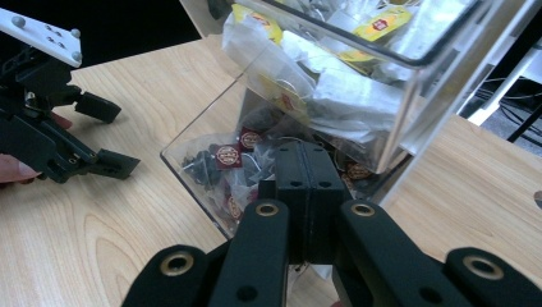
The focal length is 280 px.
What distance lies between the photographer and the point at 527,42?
147.4 centimetres

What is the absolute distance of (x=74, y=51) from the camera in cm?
21.6

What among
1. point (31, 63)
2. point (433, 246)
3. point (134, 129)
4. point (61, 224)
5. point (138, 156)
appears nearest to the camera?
point (31, 63)

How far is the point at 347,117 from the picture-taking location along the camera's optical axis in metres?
0.12

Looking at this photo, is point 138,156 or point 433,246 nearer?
point 433,246

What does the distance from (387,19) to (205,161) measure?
14.9cm

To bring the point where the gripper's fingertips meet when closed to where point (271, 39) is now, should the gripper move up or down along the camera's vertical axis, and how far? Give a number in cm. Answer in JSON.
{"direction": "up", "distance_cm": 5.7}

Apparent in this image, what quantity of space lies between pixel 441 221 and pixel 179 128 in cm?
30.4

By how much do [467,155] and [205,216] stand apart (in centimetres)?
33.4

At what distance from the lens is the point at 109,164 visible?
0.809 feet

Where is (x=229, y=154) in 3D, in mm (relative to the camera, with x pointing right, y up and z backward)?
(-32, -1, -214)

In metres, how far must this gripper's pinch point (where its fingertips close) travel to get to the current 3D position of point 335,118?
0.04

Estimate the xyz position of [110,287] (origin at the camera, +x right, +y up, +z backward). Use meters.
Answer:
(-0.119, -0.100, -0.205)

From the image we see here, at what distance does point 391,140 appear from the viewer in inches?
4.66

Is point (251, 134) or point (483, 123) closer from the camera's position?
point (251, 134)

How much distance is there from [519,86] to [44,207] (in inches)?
81.25

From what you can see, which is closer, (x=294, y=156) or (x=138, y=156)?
(x=294, y=156)

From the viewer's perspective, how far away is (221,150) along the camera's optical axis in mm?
213

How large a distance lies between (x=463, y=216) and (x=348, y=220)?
0.940ft

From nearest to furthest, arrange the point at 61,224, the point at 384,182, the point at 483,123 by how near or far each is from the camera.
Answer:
the point at 384,182 → the point at 61,224 → the point at 483,123

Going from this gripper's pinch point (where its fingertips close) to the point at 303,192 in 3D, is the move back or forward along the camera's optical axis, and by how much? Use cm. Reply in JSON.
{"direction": "back", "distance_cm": 3.2}

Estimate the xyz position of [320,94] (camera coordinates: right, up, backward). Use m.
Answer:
(0.021, 0.026, -0.120)

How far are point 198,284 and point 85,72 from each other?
0.45 metres

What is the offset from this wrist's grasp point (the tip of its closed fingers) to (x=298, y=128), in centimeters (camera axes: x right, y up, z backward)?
(1.2, 2.5, -10.0)

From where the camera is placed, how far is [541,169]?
1.153 feet

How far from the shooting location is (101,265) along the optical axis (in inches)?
8.47

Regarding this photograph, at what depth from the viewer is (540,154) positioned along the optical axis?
1296 millimetres
